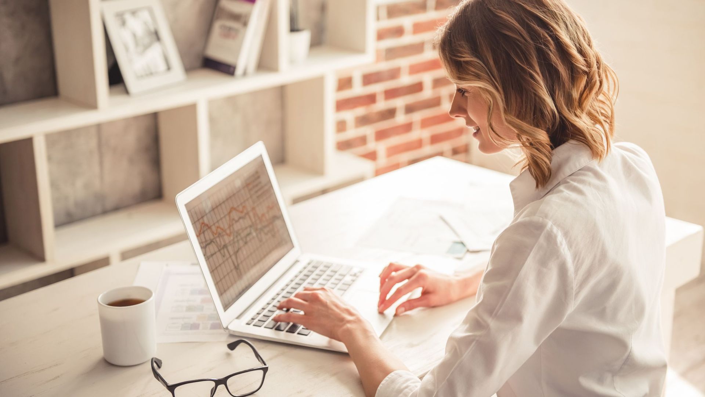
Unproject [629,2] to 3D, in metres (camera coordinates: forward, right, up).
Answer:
(2.94, 1.20, 0.85)

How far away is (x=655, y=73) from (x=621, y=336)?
2.20 metres

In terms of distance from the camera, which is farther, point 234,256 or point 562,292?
point 234,256

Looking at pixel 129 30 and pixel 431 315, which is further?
pixel 129 30

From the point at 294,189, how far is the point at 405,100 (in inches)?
39.3

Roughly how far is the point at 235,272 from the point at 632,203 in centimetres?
72

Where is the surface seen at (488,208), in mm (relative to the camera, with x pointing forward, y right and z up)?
(1813, 366, -28)

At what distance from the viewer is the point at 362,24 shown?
2.67 meters

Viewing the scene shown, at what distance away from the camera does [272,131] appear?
2842 mm

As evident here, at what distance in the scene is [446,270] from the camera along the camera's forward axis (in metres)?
1.51

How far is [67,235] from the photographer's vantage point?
7.37ft

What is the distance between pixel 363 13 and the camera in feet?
8.69

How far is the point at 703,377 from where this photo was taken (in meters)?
2.34

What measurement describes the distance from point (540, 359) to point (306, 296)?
444 mm

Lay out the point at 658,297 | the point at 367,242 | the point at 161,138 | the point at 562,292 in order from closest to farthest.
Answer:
the point at 562,292, the point at 658,297, the point at 367,242, the point at 161,138

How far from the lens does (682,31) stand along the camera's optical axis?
278cm

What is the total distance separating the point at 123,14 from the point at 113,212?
2.37 ft

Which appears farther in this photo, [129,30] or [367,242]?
[129,30]

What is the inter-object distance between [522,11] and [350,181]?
188 centimetres

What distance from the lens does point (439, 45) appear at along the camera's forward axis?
1.08m

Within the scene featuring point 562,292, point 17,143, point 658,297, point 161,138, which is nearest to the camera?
point 562,292

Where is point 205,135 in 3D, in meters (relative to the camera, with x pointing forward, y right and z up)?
(2.34, -0.51, 0.22)

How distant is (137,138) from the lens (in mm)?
2453
